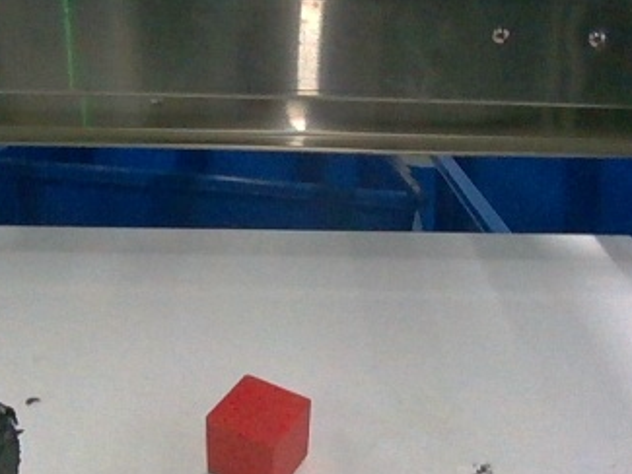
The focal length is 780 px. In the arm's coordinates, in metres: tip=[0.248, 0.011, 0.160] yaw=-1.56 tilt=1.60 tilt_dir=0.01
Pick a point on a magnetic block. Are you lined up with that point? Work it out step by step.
Magnetic block: pixel (259, 438)
Where the gripper would land if it went straight down: below the picture
Gap right in the picture ~ -0.013 m
Gap up in the picture ~ 0.176 m
Picture right, in the arm's axes = (cos(yaw), sin(yaw)) = (cos(-1.56), sin(-1.56)) = (0.011, -1.000)
Picture up, in the arm's axes = (-sin(yaw), cos(yaw)) = (1.000, 0.011)
Move = gap right * picture right + gap up * picture up = -0.013 * (0.011, -1.000) + 0.176 * (1.000, 0.011) = (0.176, 0.015) m
Goal = tip + move = (0.248, 0.011) + (0.176, 0.015) = (0.424, 0.026) m
Length of the move = sqrt(0.176**2 + 0.015**2) = 0.177 m
Lined up (within 0.02 m)? 0.177 >= 0.02, so no
